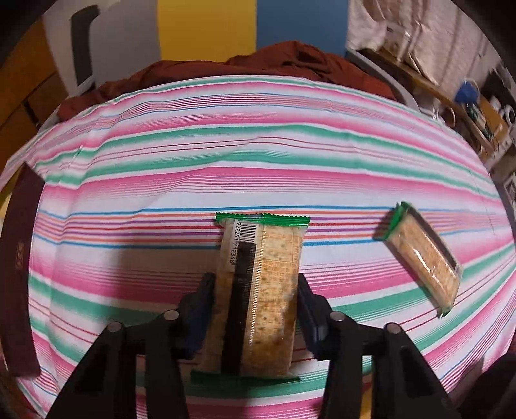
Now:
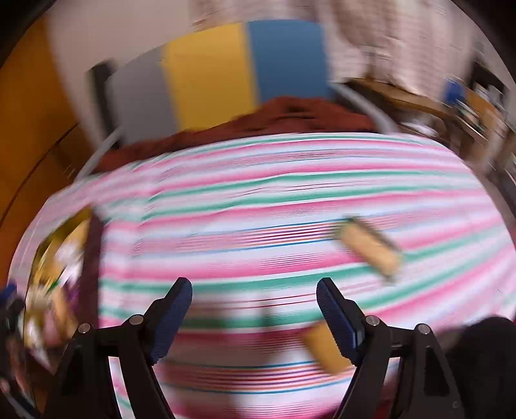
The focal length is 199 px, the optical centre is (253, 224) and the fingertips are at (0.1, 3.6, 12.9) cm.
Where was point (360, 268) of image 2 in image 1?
[413, 293]
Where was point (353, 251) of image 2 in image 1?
[404, 264]
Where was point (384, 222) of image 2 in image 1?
[435, 221]
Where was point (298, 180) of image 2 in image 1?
[321, 135]
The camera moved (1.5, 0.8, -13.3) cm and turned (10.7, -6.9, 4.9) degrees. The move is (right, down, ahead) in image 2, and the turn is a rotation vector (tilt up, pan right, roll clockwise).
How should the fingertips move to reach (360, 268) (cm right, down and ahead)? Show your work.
Match in image 1: (413, 293)
Lens distortion: too large to triangulate
Estimated depth ~ 22.2 cm
Right of the camera ~ 13.6 cm
Down from the camera ~ 5.6 cm
Offset = (right, down, depth) - fingertips = (13.6, 5.6, 22.2) - (0.1, 3.6, 12.9) = (13.5, 2.0, 9.3) cm
If I closed now, would that point be between the fingertips? no
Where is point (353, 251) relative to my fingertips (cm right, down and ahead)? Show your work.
Match in image 1: (404, 264)
Lens distortion: too large to triangulate
Estimated depth ~ 23.2 cm
Right of the camera ~ 12.9 cm
Down from the camera ~ 3.6 cm
Offset = (right, down, depth) - fingertips = (12.9, 3.6, 23.2) - (0.1, 3.6, 12.9) = (12.8, 0.0, 10.3) cm
If I closed now, would that point be between the fingertips? no
